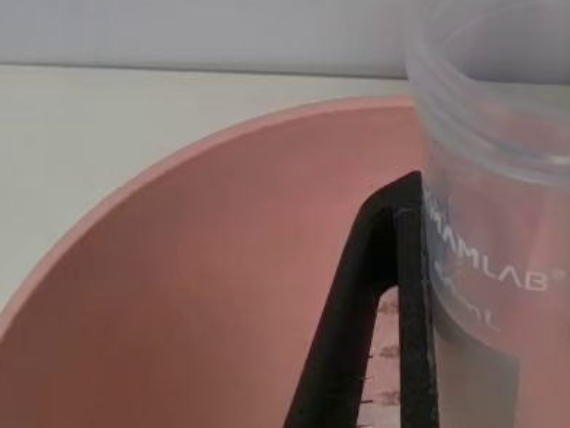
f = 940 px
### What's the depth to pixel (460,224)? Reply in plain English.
The camera is 103 mm from pixel (460,224).

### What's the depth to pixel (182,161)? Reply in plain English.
The camera is 187 mm from pixel (182,161).

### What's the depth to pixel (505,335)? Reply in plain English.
The camera is 110 mm from pixel (505,335).

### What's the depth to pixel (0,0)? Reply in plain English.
The camera is 278 mm from pixel (0,0).

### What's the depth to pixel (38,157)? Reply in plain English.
The camera is 288 mm from pixel (38,157).

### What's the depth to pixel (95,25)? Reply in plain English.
The camera is 282 mm from pixel (95,25).

